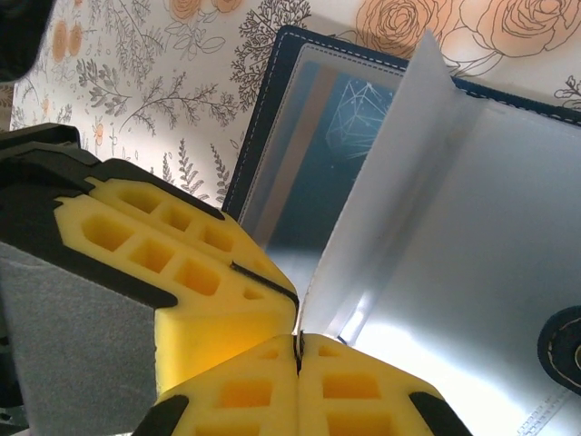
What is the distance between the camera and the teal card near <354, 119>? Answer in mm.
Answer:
140 millimetres
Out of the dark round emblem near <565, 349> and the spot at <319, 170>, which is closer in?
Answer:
the dark round emblem near <565, 349>
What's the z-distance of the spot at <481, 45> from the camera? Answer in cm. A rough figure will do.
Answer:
11 centimetres
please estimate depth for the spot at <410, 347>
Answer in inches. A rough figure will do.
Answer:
5 inches
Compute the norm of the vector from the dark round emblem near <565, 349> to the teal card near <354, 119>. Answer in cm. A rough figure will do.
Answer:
10 centimetres
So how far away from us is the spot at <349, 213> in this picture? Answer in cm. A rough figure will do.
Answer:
10 centimetres
